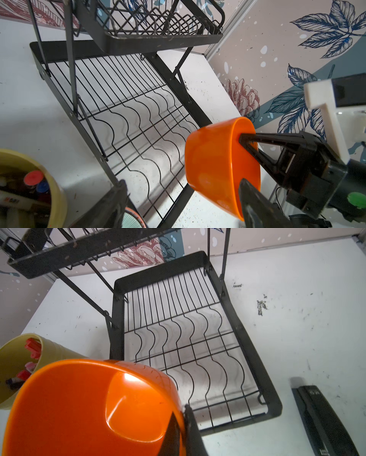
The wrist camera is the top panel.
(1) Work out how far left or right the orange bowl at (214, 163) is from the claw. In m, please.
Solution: Looks like 0.043m to the right.
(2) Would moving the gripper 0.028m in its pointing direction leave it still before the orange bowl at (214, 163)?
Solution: yes
